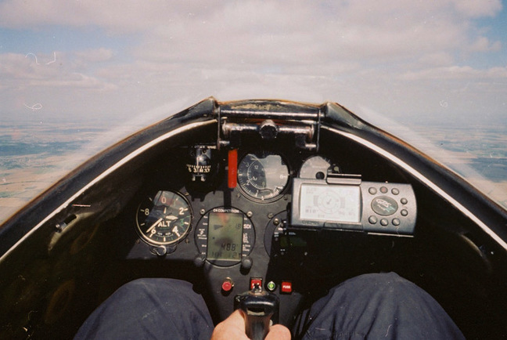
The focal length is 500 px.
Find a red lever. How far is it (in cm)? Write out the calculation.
Pixel: (232, 168)
Edge pixels: (231, 188), (233, 149)
Size in the image = sqrt((233 - 231)^2 + (188 - 149)^2) = 39 px
Physical size ≈ 5.2 cm
Distance = focal length * physical size / size in the image = 500 * 5.2 / 39 = 66.7 cm
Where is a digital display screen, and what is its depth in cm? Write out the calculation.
Pixel: (330, 203)
Edge pixels: (300, 200), (361, 205)
Size in the image = sqrt((361 - 300)^2 + (205 - 200)^2) = 61 px
Physical size ≈ 7.5 cm
Distance = focal length * physical size / size in the image = 500 * 7.5 / 61 = 61.5 cm
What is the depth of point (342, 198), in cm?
60.9
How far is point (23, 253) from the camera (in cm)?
51.5
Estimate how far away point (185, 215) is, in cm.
72.3
